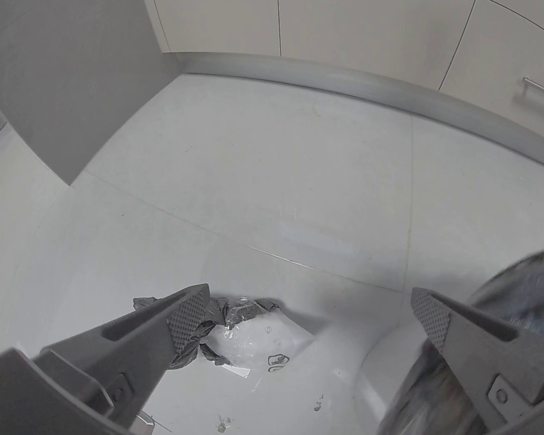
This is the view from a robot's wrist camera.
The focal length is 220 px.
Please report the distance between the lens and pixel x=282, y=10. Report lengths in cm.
around 32.1 cm
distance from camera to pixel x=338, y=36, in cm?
around 32.8 cm
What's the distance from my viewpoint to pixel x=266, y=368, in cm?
around 23.2 cm
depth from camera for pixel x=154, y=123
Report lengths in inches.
around 20.7 in
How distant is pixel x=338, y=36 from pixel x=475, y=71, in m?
around 0.299 m
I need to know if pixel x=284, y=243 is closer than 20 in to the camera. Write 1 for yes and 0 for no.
1
